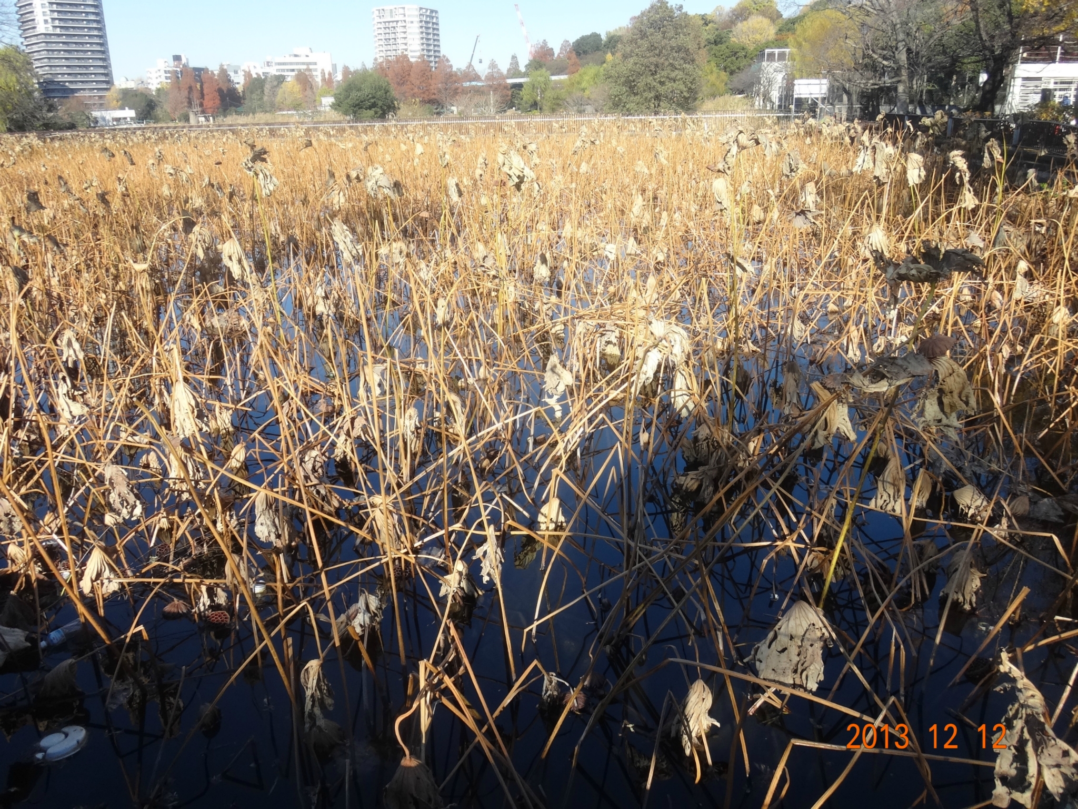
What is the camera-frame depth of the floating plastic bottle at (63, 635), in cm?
172.3
